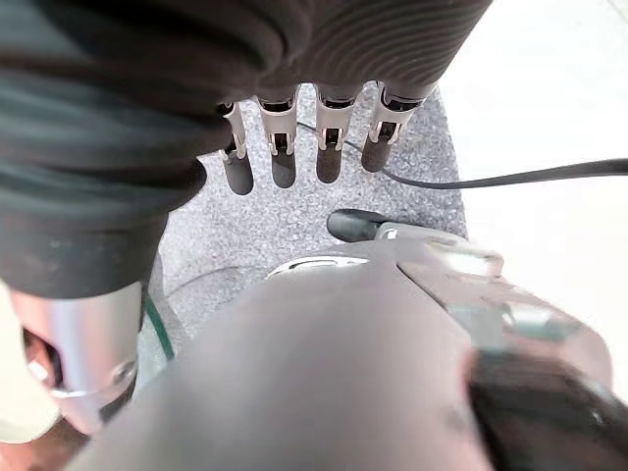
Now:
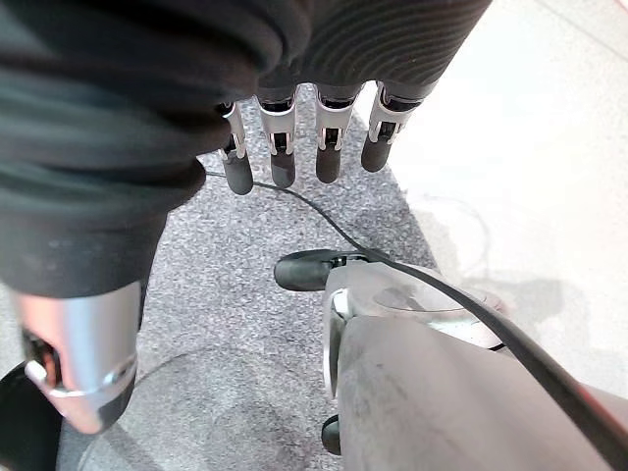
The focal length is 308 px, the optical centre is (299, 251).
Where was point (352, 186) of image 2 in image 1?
[417, 163]
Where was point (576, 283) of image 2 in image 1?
[589, 300]
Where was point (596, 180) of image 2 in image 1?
out of view
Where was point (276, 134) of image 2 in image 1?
on the gripper
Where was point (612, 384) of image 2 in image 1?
hidden
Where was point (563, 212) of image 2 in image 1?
[600, 236]
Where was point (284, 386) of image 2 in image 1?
hidden
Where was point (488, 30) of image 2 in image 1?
[588, 49]
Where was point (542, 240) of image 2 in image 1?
[571, 255]
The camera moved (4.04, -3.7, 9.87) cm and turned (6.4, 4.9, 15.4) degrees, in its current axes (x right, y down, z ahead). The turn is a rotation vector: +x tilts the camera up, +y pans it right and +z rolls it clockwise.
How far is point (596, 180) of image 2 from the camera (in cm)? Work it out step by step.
Match in image 1: out of view, so can't triangulate
Estimated depth ≈ 54.2 cm
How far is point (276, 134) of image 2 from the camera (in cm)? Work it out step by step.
Match in image 1: it moves with the camera, so can't triangulate
Estimated depth ≈ 14.2 cm
